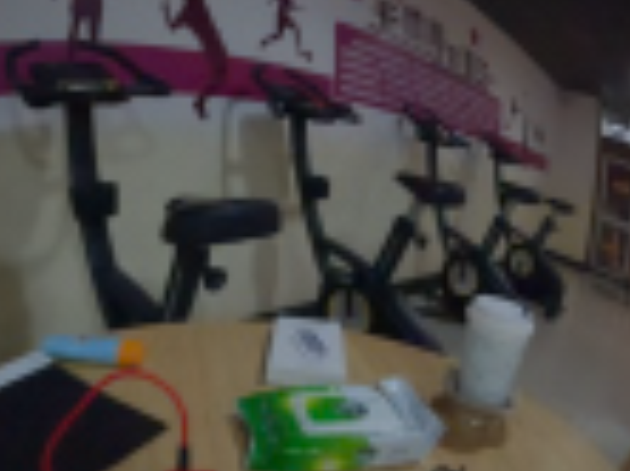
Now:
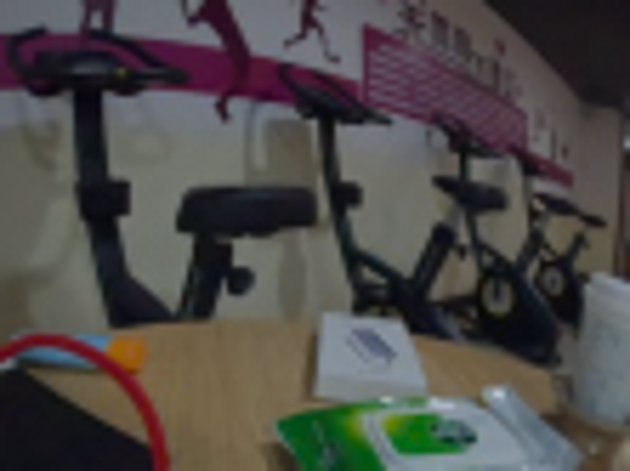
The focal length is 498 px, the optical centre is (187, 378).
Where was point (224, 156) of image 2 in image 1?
[202, 151]
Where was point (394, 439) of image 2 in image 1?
[310, 413]
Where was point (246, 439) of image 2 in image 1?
[216, 411]
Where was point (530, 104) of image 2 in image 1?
[504, 92]
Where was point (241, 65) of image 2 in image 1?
[218, 65]
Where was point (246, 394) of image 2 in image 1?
[218, 381]
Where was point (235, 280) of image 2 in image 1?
[211, 278]
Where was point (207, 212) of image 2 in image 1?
[187, 227]
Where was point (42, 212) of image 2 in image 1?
[35, 209]
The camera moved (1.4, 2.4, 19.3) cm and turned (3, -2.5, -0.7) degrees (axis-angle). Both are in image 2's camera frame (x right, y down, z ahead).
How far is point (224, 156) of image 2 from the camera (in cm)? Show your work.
Same point in image 1: (202, 151)
Lens distortion: too large to triangulate
Depth ≈ 196.5 cm
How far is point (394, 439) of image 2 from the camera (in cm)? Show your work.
Same point in image 1: (310, 413)
Lens distortion: too large to triangulate
Depth ≈ 30.6 cm
